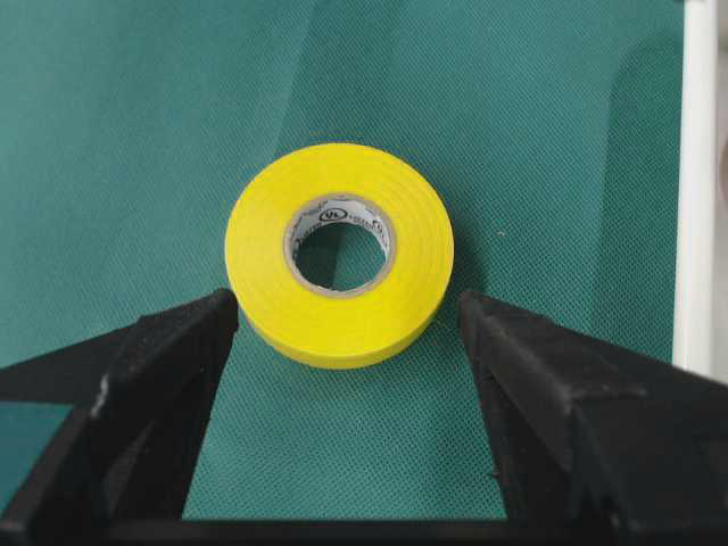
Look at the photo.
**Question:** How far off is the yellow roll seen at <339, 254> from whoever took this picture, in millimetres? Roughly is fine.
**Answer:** 260

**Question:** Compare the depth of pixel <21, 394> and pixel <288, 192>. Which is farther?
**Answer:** pixel <288, 192>

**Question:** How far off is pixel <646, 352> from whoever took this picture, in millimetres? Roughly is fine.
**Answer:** 249

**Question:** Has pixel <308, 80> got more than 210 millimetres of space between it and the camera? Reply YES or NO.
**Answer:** YES

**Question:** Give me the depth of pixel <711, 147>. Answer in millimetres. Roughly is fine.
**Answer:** 226

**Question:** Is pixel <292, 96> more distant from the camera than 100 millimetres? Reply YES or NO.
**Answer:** YES

